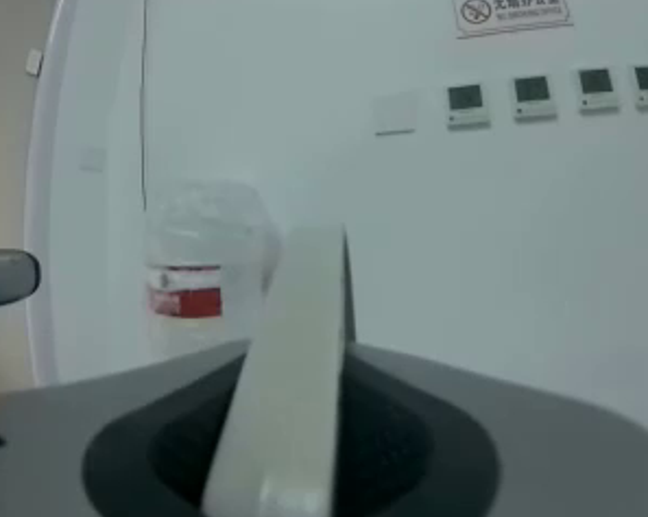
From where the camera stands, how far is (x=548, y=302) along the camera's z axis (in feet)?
1.970

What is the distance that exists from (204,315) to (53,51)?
1079 millimetres

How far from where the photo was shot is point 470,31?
57.6 cm

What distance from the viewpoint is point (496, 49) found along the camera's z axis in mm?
563

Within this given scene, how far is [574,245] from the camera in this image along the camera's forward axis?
1.871 feet

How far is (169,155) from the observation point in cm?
91.0

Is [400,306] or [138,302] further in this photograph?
[138,302]

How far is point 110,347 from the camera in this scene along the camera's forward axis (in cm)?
109.3

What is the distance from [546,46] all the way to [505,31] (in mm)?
93

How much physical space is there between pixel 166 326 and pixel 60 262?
2.134 feet

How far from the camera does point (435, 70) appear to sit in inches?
24.30

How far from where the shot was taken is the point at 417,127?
2.127ft

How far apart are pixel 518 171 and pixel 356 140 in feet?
1.126

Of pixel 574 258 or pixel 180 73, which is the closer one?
pixel 574 258

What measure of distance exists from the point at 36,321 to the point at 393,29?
53.54 inches

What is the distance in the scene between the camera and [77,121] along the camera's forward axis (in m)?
0.896

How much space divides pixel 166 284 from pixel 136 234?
51.4 centimetres

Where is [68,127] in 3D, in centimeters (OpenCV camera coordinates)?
(-88.2, -41.1, 87.8)

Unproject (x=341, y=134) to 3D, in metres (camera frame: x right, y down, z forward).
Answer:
(0.043, -0.279, 0.710)

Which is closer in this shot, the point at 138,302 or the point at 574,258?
the point at 574,258

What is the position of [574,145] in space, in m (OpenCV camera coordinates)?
(0.497, -0.193, 0.543)
